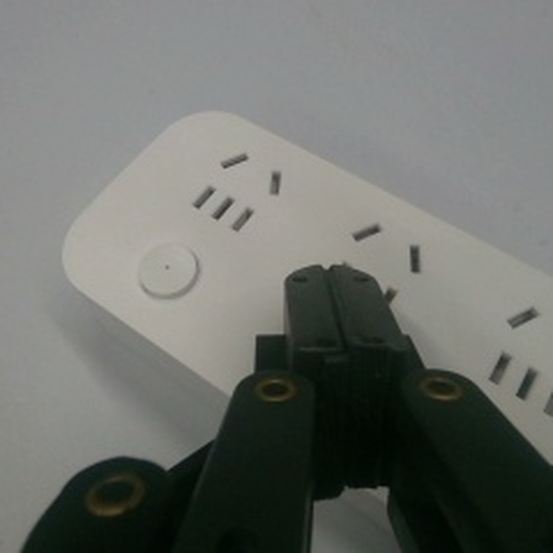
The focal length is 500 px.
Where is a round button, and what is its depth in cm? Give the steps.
Location: (169, 273)
Endpoints: (139, 271), (197, 271)
Span in pixels = 197 - 139 = 58 px
Real span ~ 1.4 cm
Distance from the camera = focal length * real span / span in pixels = 500 * 1.4 / 58 = 12.1 cm
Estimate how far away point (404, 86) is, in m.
0.192
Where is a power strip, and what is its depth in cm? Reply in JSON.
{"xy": [268, 231], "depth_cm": 12.8}
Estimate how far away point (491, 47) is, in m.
0.200
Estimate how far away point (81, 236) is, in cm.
12.9
